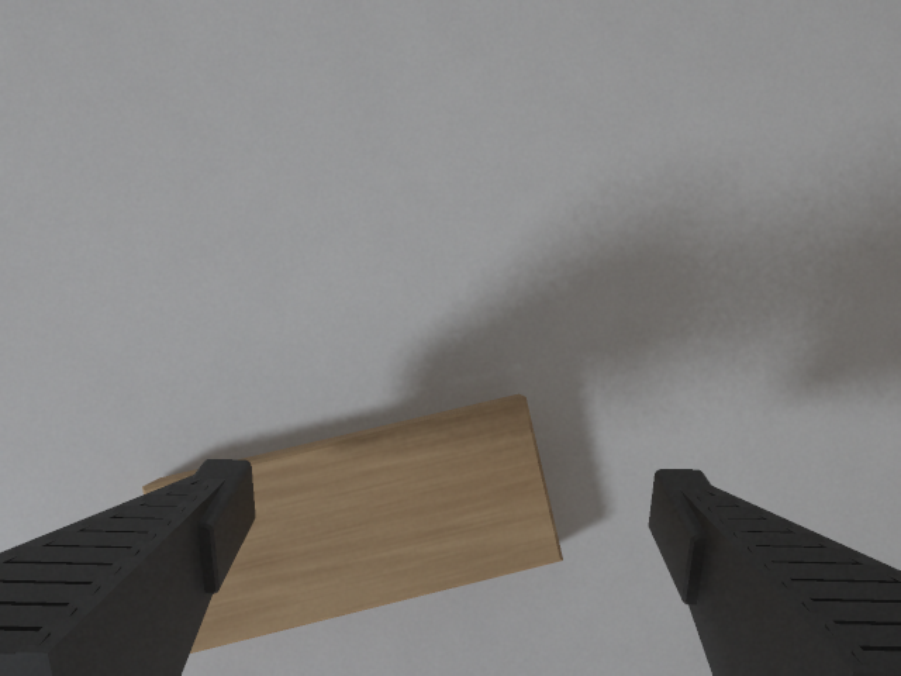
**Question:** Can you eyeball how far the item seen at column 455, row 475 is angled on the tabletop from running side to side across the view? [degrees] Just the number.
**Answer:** 13

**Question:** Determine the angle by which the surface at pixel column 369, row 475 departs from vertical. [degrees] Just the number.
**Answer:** 90

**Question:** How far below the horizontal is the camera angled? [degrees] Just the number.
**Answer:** 87

